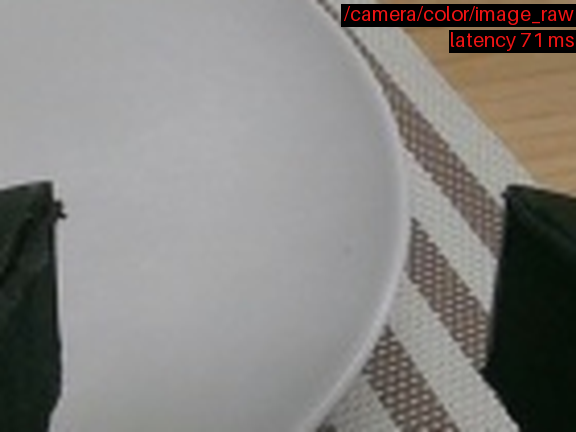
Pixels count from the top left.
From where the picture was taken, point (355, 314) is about 165mm away.
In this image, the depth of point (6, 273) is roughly 79mm.
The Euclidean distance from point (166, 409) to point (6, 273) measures 79mm.
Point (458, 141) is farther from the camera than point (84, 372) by 73mm.
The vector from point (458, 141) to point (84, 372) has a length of 117mm.
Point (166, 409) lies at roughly 153mm from the camera.
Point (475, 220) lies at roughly 214mm from the camera.
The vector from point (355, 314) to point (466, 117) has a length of 92mm.
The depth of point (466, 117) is 239mm.
